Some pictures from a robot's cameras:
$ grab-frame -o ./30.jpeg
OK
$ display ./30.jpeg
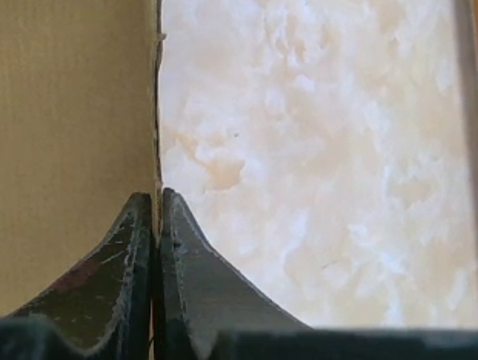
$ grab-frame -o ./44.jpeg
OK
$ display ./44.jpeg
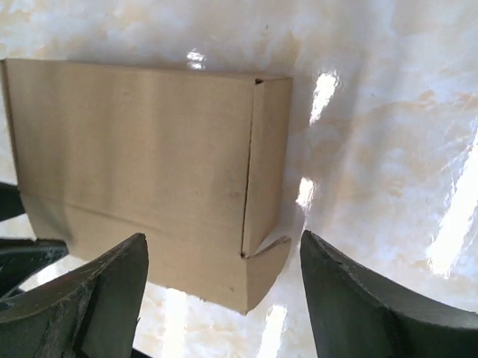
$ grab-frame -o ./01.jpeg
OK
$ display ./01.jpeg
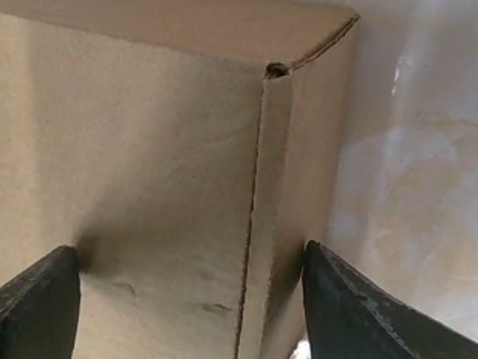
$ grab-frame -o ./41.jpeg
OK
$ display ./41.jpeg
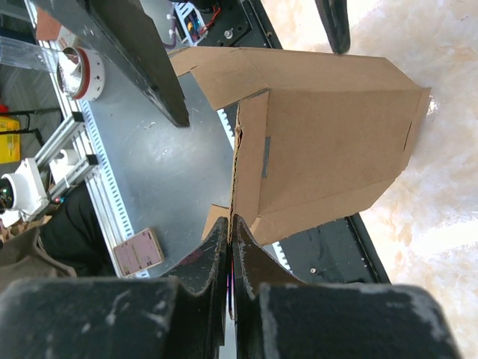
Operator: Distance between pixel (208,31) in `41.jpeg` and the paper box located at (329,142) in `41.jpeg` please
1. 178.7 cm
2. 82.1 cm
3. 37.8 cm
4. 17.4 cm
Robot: 3
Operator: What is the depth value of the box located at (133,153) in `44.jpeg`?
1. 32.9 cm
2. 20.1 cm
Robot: 2
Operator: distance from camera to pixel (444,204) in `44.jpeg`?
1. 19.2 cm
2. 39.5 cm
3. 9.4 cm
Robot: 1
